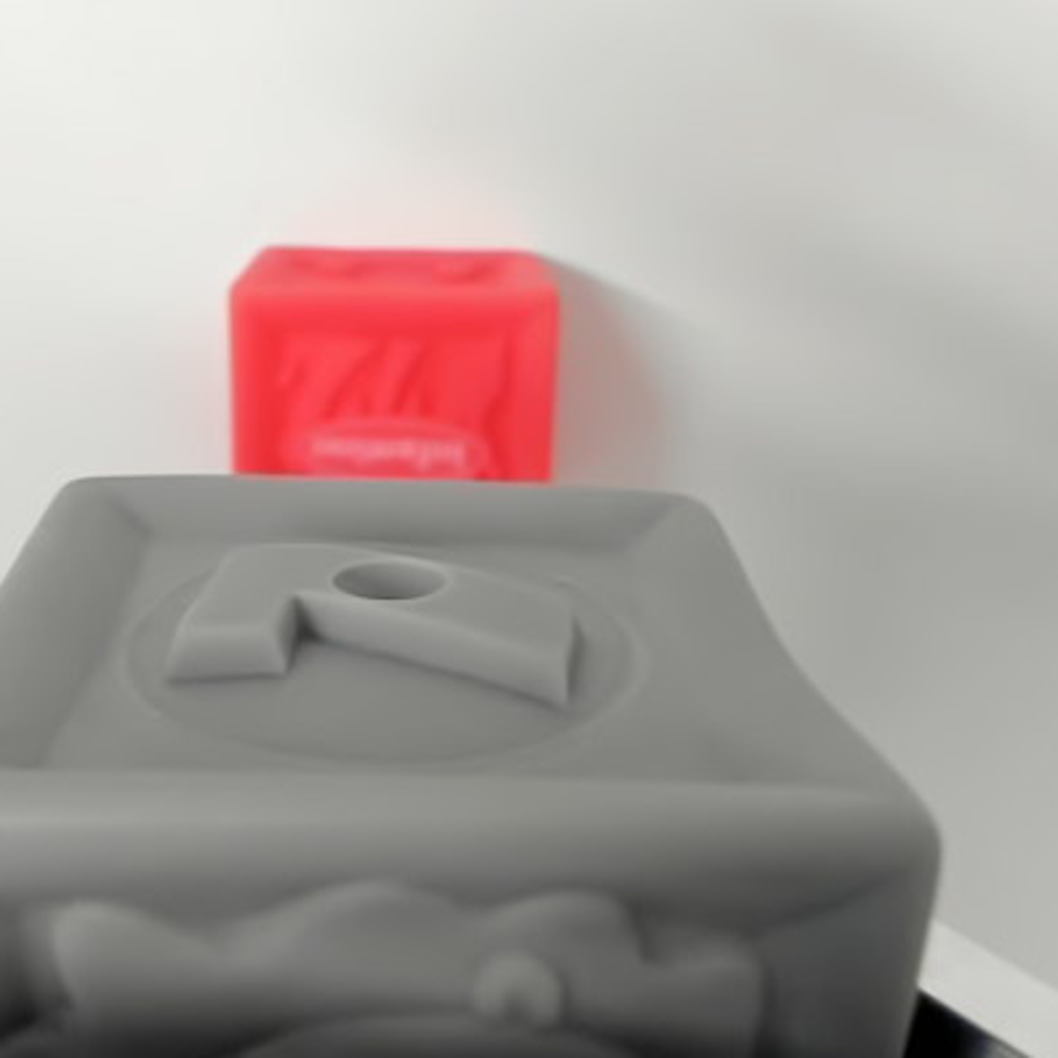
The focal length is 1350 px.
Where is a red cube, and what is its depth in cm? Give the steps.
Location: (385, 361)
Opposite edges: (232, 361), (554, 366)
Apparent span = sqrt((554 - 232)^2 + (366 - 361)^2) = 322 px
True span: about 5.2 cm
Depth = focal length * true span / apparent span = 1350 * 5.2 / 322 = 21.8 cm
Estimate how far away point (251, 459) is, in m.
0.220
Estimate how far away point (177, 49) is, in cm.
25.3
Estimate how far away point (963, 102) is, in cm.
25.6
